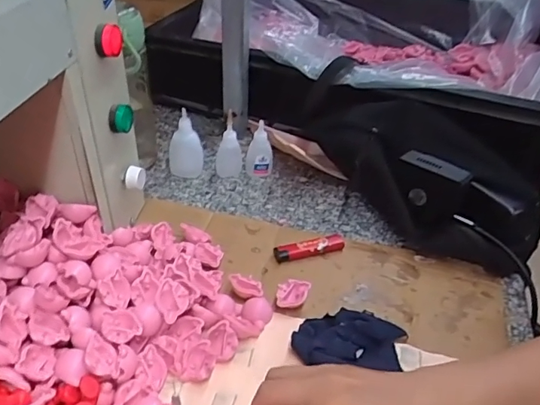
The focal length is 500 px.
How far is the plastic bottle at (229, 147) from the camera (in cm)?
65.2
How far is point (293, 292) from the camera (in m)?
0.469
